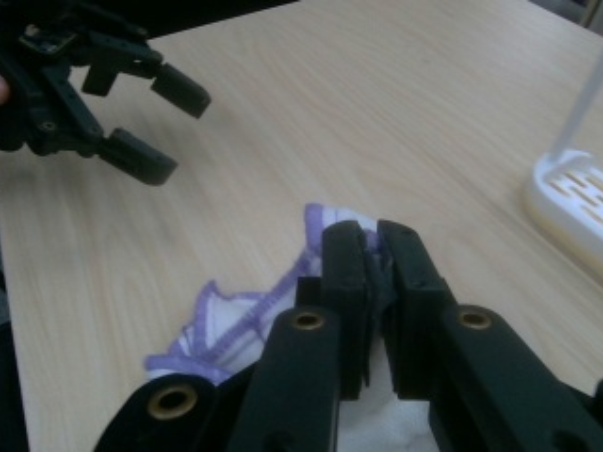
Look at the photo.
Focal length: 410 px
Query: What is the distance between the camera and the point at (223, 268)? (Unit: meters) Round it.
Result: The depth is 0.26 meters.
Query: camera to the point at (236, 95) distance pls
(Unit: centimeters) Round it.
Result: I'd say 37 centimeters.
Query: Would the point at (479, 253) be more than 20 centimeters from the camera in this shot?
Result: Yep
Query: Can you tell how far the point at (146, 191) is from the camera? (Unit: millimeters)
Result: It's roughly 305 millimeters from the lens.
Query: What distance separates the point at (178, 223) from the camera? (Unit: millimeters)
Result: Somewhere near 285 millimeters.
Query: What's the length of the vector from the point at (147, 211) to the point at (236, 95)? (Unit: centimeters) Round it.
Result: I'd say 14 centimeters.
